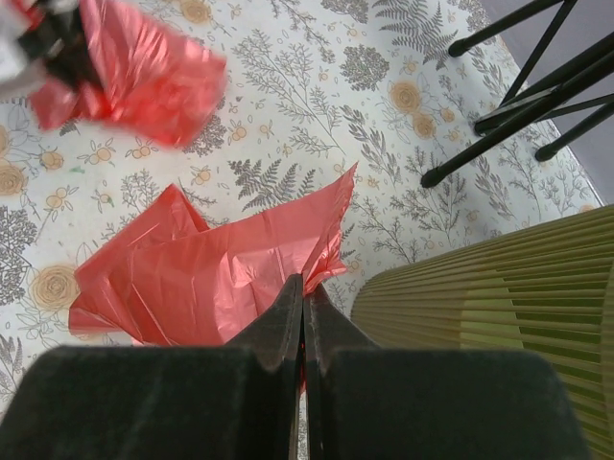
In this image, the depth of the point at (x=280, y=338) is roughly 8.4cm.
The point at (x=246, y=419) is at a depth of 3.7cm.
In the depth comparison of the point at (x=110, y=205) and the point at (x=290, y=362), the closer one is the point at (x=290, y=362).
